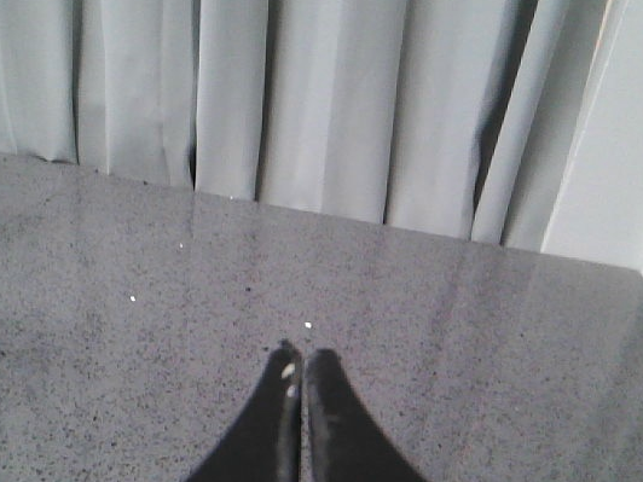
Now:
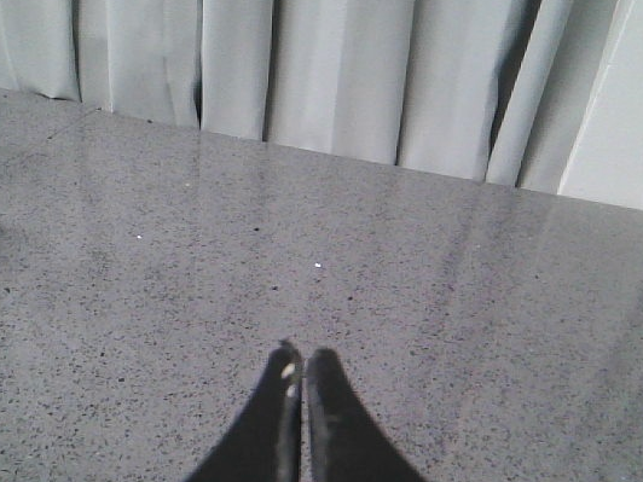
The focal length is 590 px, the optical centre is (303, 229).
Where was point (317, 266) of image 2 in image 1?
[307, 325]
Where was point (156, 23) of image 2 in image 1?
[153, 91]
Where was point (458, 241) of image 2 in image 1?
[445, 299]
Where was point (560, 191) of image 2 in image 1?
[542, 249]
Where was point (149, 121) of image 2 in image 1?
[144, 182]
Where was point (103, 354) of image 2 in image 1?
[95, 418]
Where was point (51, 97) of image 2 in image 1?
[49, 160]
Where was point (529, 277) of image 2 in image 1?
[515, 335]
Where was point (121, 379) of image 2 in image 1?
[113, 444]
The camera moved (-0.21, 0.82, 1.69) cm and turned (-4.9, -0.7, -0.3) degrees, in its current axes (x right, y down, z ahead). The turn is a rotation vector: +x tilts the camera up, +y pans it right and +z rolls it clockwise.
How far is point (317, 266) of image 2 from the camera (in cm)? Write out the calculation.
Match in image 1: (307, 325)
Lens distortion: small
Without the rotation = (307, 325) rotated by (4.9, 0.7, 0.3) degrees = (314, 274)
Parallax in y = 274 − 266 = 8 px, too small to triangulate
Estimated depth ≈ 50.6 cm
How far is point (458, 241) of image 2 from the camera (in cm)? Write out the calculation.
Match in image 1: (445, 299)
Lens distortion: small
Without the rotation = (445, 299) rotated by (4.9, 0.7, 0.3) degrees = (451, 249)
Parallax in y = 249 − 241 = 8 px, too small to triangulate
Estimated depth ≈ 57.5 cm
